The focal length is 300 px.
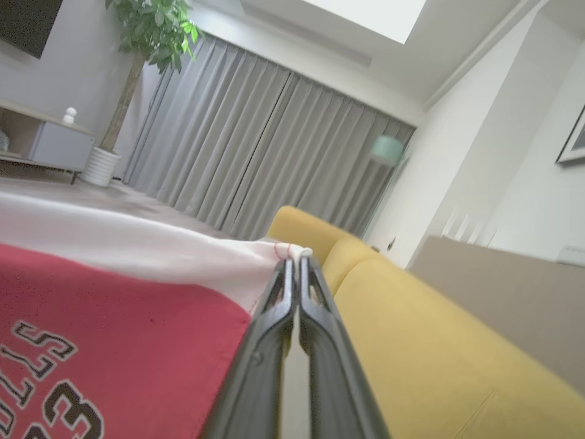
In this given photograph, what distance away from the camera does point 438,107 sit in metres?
2.942

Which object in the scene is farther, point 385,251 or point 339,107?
point 339,107

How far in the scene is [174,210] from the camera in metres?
3.621

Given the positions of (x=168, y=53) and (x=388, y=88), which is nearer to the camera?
(x=168, y=53)

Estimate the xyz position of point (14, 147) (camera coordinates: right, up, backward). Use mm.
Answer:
(-2077, 544, -2238)

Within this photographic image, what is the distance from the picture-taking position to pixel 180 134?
3.730 metres

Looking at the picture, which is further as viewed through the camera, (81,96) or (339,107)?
(339,107)

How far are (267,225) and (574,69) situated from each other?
2.903 meters

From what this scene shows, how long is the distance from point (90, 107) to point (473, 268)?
341.5cm

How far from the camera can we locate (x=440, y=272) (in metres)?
1.254

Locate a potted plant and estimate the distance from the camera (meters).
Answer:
(147,37), 2.853 meters

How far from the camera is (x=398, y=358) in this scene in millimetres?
532

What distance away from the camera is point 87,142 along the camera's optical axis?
2.637 m

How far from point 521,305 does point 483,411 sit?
0.528 m

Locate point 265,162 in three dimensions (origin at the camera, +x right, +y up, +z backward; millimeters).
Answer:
(-312, 673, -3654)

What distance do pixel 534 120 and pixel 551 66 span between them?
0.301 metres

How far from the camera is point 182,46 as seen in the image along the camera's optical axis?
3019 millimetres

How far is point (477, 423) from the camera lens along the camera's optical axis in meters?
0.338
